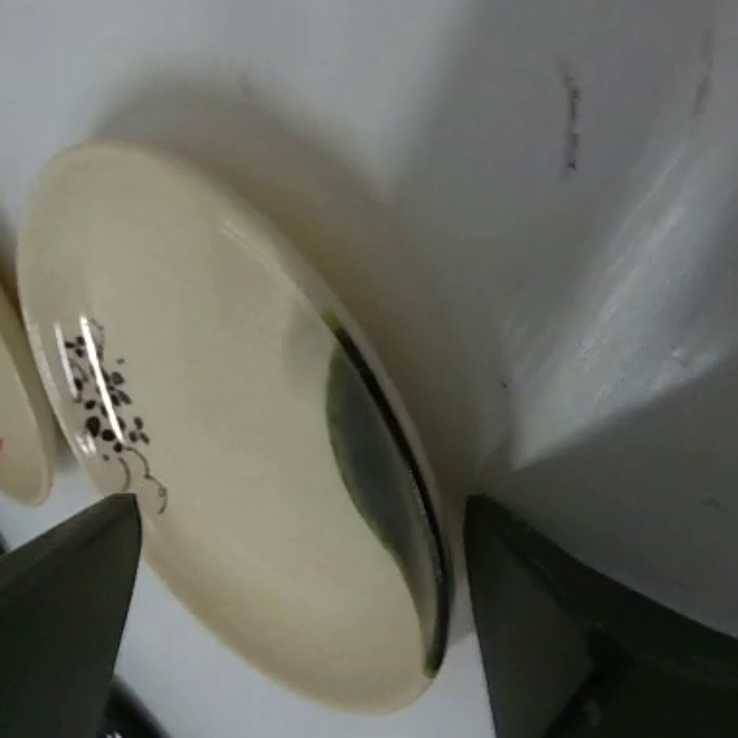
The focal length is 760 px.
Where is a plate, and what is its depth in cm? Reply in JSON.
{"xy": [216, 392], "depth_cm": 19.7}
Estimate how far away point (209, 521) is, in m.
0.23
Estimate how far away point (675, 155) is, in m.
0.09
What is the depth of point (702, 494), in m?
0.11
